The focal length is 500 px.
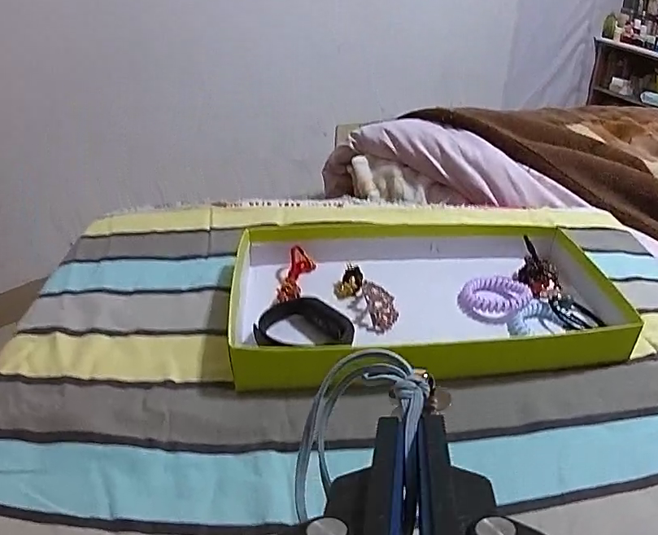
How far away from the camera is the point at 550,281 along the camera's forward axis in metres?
0.379

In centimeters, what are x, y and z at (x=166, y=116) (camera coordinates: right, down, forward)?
(-43.4, -39.5, 122.6)

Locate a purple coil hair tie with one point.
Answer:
[490, 296]

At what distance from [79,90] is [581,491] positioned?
1.258 meters

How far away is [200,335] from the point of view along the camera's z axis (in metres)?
0.339

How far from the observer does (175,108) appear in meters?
1.229

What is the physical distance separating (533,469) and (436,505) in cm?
20.2

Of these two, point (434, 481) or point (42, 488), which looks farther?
point (42, 488)

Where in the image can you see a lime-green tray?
(328, 355)

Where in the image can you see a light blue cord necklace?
(326,415)

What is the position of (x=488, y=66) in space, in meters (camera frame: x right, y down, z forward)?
(0.591, -0.791, 1.762)

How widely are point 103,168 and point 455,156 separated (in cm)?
91.7

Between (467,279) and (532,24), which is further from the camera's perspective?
(532,24)

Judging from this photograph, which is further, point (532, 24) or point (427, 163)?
point (532, 24)

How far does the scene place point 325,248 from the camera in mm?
417

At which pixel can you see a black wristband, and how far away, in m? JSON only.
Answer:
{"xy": [302, 325], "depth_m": 0.345}

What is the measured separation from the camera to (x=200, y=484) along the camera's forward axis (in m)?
0.235

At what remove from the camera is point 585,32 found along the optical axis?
6.517 ft

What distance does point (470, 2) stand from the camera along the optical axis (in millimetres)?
1568

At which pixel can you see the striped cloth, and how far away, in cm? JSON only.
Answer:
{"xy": [130, 473], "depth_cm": 23.7}

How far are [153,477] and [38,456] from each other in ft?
0.250

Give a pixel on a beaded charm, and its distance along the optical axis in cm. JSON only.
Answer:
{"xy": [376, 304], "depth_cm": 36.1}

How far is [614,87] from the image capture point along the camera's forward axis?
2.075m
